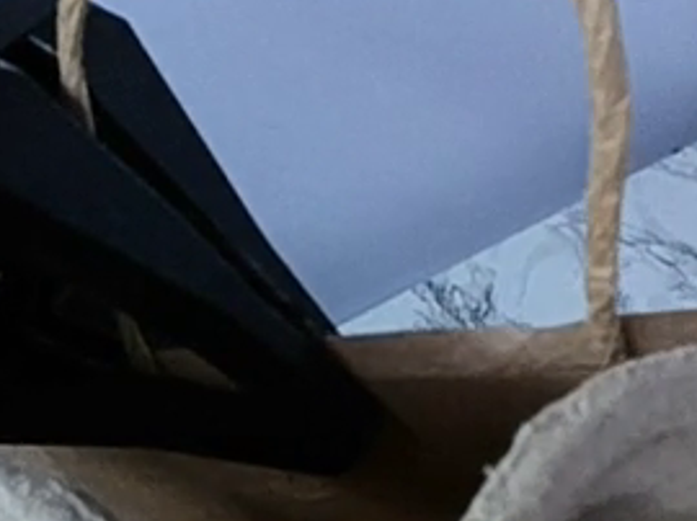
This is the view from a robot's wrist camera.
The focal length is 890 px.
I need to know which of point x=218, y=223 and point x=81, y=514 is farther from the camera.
point x=218, y=223
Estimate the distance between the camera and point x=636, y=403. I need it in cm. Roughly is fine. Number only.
8
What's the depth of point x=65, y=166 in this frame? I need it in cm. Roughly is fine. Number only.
11
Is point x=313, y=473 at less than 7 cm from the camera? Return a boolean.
False
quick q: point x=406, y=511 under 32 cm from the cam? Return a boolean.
True
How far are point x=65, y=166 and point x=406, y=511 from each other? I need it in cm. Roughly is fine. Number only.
8
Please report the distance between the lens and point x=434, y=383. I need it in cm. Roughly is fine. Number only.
13
